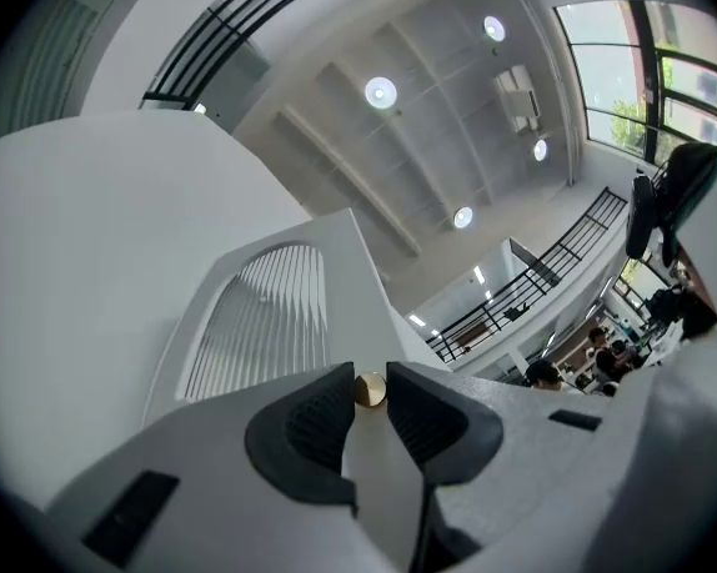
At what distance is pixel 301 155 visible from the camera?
3.504 metres

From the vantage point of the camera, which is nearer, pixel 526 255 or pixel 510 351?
pixel 510 351

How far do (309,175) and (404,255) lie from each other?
11.320 ft

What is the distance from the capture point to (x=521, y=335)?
3095mm

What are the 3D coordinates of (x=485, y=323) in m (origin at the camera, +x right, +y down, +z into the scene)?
(3.070, 0.957, 4.029)

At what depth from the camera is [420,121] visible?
313.2cm

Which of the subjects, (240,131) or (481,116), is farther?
(481,116)

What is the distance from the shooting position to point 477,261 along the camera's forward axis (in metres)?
4.842

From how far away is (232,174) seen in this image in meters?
1.032

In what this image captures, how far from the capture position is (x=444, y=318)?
6.156 metres

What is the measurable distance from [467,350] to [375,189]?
180.17 inches

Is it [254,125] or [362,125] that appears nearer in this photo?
[254,125]

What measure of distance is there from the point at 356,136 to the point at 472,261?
4.511 meters

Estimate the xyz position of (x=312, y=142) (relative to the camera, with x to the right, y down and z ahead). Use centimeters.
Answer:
(-101.1, -306.3, 335.0)

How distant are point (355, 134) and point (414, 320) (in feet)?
18.111

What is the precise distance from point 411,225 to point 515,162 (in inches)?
144.96

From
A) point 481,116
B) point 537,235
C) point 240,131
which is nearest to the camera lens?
point 240,131

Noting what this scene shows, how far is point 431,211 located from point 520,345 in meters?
3.915

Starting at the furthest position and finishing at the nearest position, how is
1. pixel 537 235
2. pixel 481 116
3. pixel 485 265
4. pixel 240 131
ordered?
pixel 485 265 > pixel 537 235 > pixel 481 116 > pixel 240 131

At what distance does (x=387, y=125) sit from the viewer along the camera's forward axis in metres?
3.215

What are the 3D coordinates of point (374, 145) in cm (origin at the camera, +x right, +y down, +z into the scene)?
(32.4, -312.1, 351.5)

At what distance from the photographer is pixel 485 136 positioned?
3.305 m

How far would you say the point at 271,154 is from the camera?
3364 mm
